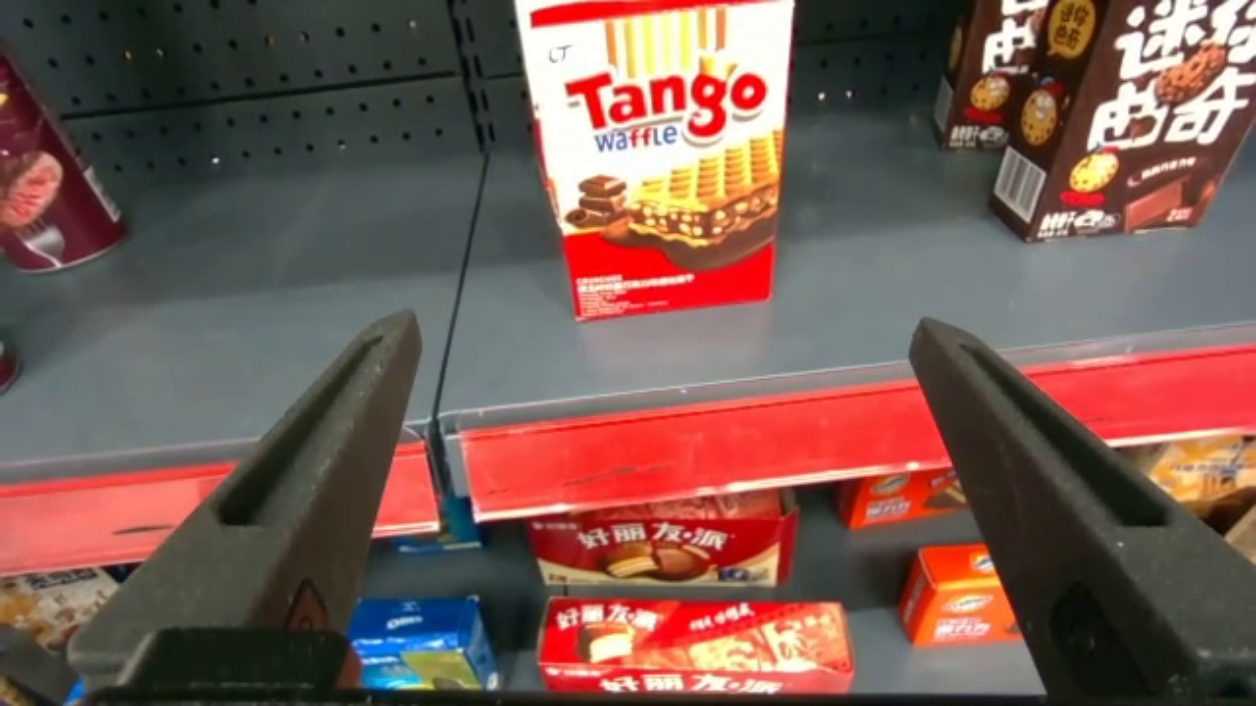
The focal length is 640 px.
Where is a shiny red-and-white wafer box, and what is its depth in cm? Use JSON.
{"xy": [658, 146], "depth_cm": 26.8}
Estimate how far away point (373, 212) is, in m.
0.424
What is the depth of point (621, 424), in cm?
26.6
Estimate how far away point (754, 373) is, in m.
0.278
